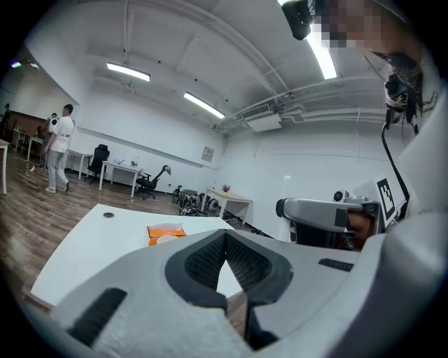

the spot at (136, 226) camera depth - 0.41 meters.
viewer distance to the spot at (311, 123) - 2.00 meters.
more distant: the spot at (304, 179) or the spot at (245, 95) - The spot at (245, 95).
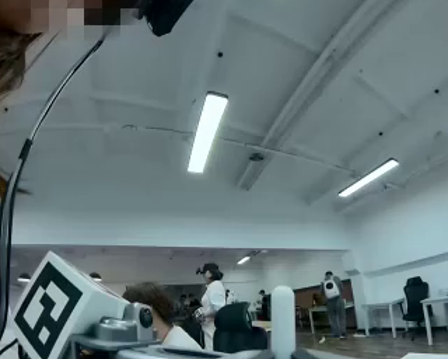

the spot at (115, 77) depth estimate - 2.60 meters.
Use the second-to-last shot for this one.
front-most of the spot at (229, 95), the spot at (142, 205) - The spot at (142, 205).
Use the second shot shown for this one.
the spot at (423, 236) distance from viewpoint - 2.80 meters.
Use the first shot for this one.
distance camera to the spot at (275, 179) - 2.54 meters.
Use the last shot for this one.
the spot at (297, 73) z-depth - 2.43 meters.
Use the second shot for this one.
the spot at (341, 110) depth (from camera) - 2.72 meters.
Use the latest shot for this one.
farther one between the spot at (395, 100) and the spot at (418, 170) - The spot at (418, 170).
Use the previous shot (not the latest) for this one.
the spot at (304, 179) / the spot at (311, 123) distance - 1.43 meters.
